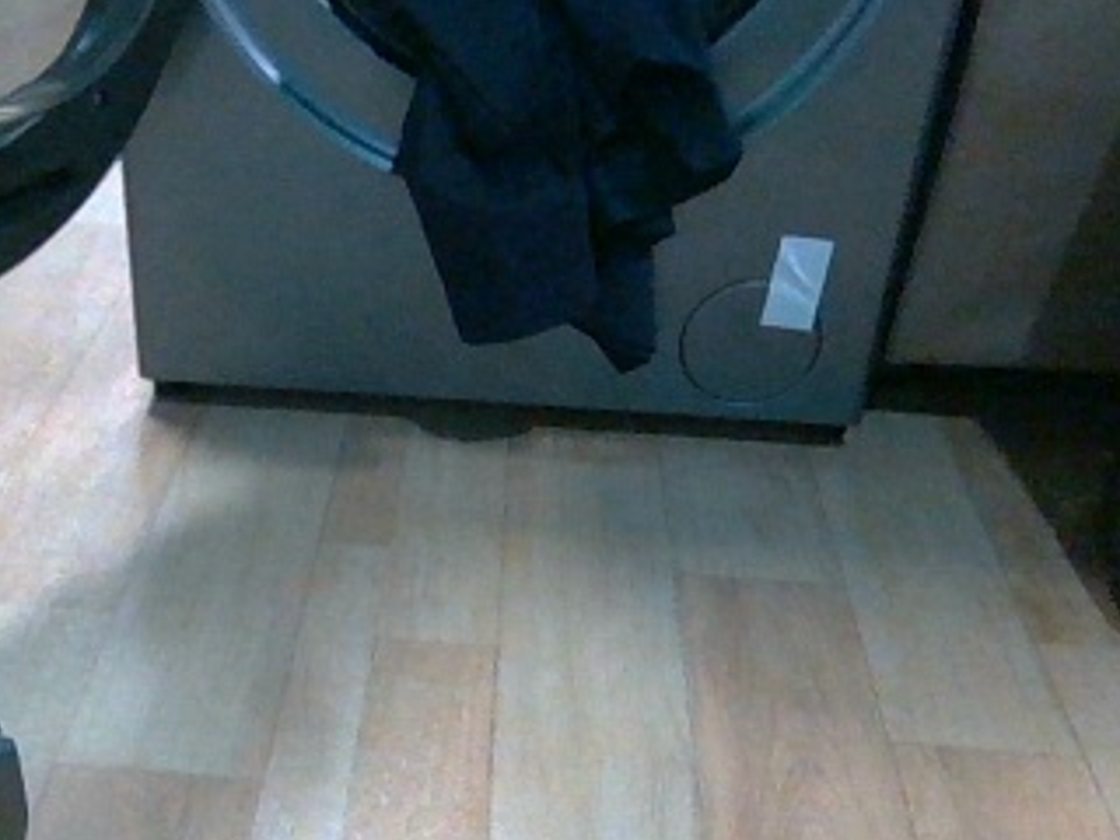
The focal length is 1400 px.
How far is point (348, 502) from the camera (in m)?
1.101
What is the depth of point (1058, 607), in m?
1.055
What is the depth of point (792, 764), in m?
0.898
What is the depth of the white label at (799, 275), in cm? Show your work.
Real size ≈ 7.2 cm
Edges: (788, 328), (808, 239)
Apparent size = sqrt((808 - 788)^2 + (328 - 239)^2) = 91 px
Distance = focal length * real size / apparent size = 1400 * 7.2 / 91 = 110.8 cm
